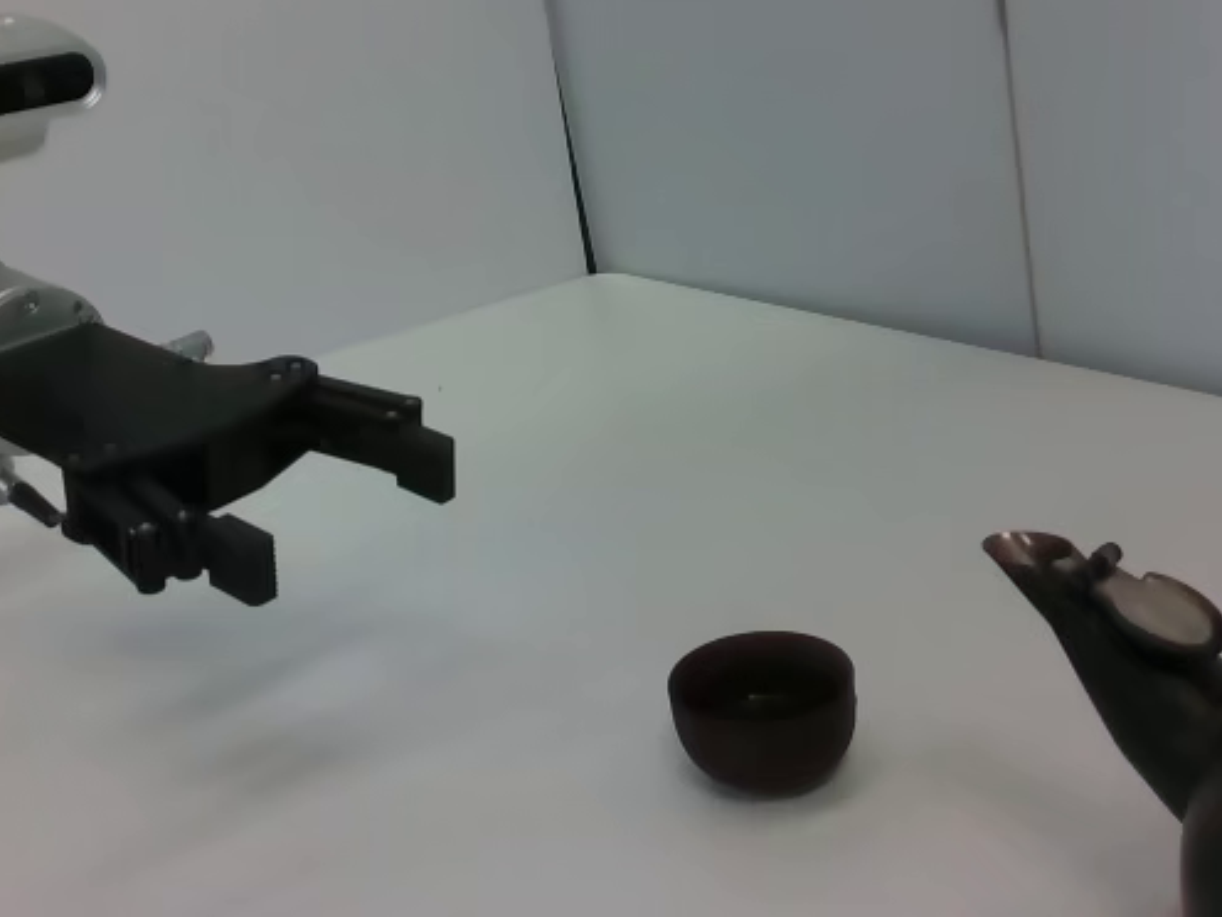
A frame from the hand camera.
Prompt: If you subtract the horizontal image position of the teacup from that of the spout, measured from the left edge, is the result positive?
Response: Yes

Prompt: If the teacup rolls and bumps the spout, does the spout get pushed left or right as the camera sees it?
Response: Right

